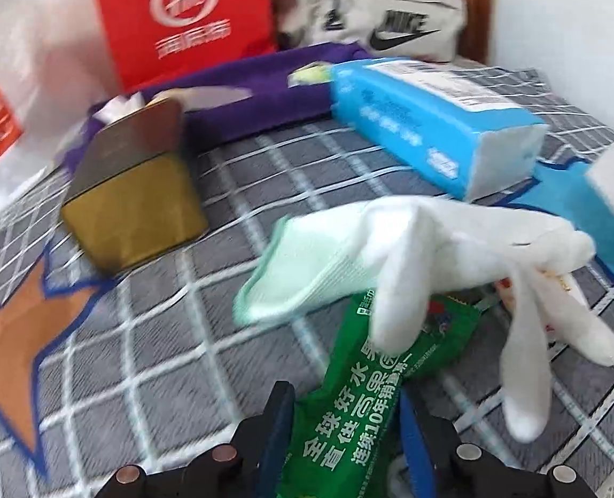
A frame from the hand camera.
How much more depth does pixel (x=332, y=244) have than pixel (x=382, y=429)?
58 millimeters.

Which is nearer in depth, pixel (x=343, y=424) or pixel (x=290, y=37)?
Pixel (x=343, y=424).

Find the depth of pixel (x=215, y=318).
151 millimeters.

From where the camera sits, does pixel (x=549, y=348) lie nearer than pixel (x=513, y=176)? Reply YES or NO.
YES.

